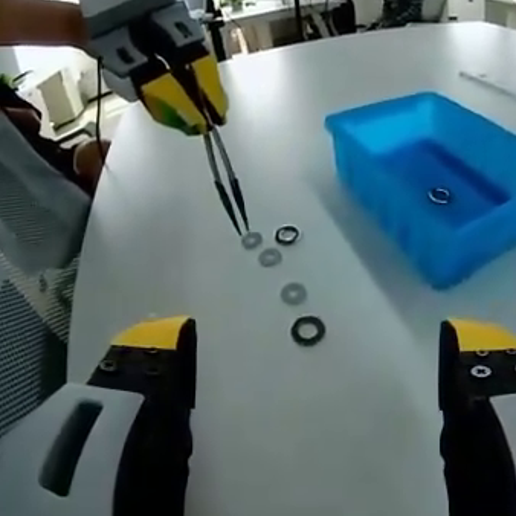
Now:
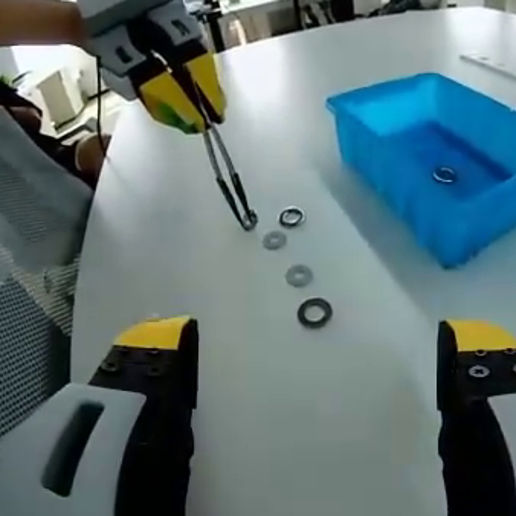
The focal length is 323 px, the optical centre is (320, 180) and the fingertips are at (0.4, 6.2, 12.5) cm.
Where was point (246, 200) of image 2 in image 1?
[244, 209]
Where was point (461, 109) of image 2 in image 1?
[459, 129]
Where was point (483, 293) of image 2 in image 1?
[476, 313]
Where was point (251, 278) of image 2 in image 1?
[246, 292]
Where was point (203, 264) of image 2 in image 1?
[200, 276]
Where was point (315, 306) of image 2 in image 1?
[308, 323]
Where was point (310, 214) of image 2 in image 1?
[306, 232]
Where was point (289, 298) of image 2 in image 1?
[283, 315]
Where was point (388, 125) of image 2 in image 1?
[385, 144]
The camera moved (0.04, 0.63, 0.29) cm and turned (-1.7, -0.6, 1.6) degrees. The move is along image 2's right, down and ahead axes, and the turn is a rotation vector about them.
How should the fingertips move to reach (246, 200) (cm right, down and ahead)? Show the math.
Match in image 1: (244, 209)
Lens distortion: small
Corrected for the turn = (244, 209) rotated by (1.7, 0.6, -1.6) degrees = (248, 201)
Disparity in x = 248 - 246 = 2 px, too small to triangulate
Depth ≈ 23.0 cm
Right of the camera ≈ -5.4 cm
Down from the camera ≈ 1.5 cm
Offset = (right, down, depth) - fingertips = (-5.4, 1.5, 23.0) - (0.4, 6.2, 12.5) = (-5.8, -4.7, 10.5) cm
Between the fingers? no
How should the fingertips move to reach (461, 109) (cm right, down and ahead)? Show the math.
Match in image 1: (459, 129)
Lens distortion: too large to triangulate
Depth ≈ 27.1 cm
Right of the camera ≈ 13.0 cm
Down from the camera ≈ -6.5 cm
Offset = (right, down, depth) - fingertips = (13.0, -6.5, 27.1) - (0.4, 6.2, 12.5) = (12.6, -12.7, 14.6) cm
Between the fingers? no
